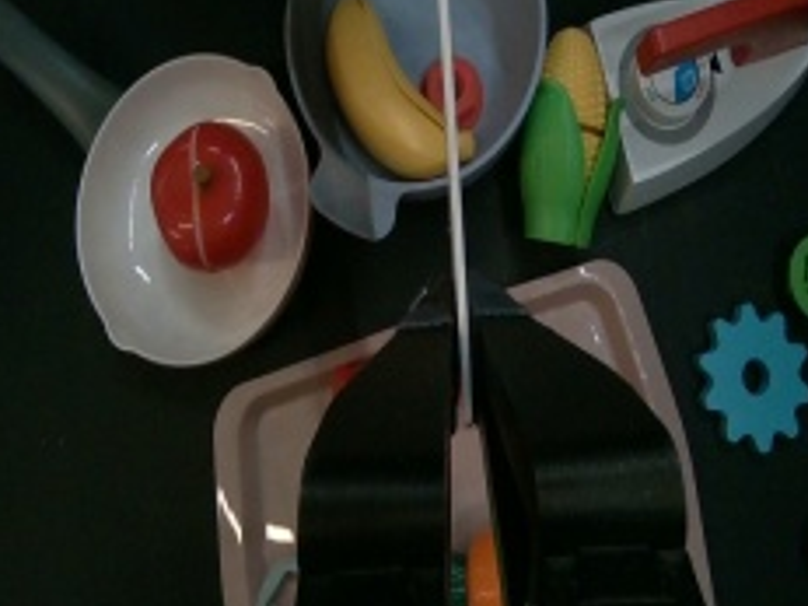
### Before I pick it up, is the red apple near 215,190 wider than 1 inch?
yes

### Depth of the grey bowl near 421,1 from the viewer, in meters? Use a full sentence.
The grey bowl near 421,1 appears at a camera distance of 0.31 meters.

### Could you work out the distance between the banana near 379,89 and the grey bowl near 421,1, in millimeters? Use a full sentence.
The distance separating the banana near 379,89 and the grey bowl near 421,1 is roughly 61 millimeters.

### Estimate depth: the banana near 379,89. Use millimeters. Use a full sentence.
The banana near 379,89 lies at roughly 277 millimeters from the camera.

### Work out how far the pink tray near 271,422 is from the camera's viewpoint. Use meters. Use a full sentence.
The pink tray near 271,422 is at a depth of 0.29 meters.

